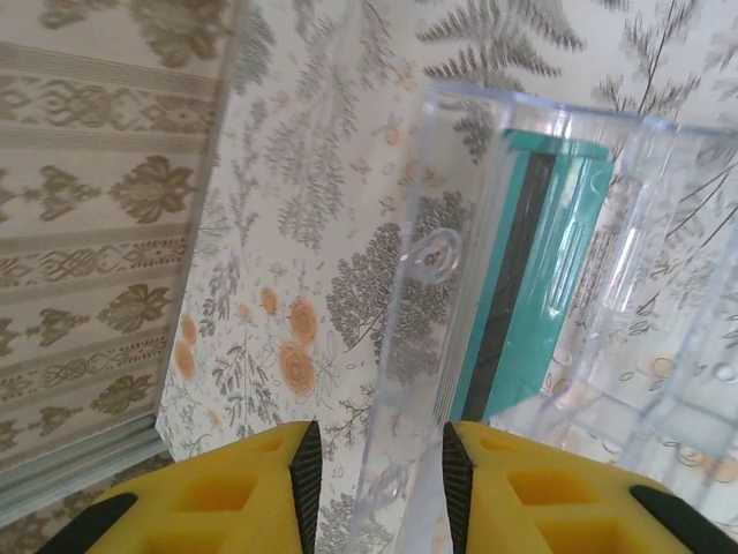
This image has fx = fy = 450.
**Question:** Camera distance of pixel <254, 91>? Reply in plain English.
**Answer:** Looks like 31.3 cm.

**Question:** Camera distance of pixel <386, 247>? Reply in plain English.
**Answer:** Looks like 26.2 cm.

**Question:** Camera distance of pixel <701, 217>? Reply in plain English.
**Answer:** Looks like 16.4 cm.

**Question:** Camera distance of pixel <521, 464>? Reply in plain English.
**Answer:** Looks like 7.0 cm.

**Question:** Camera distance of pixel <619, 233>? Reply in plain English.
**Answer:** Looks like 18.3 cm.

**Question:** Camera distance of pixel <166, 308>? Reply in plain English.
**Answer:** Looks like 49.3 cm.

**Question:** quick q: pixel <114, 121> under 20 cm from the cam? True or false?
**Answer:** false

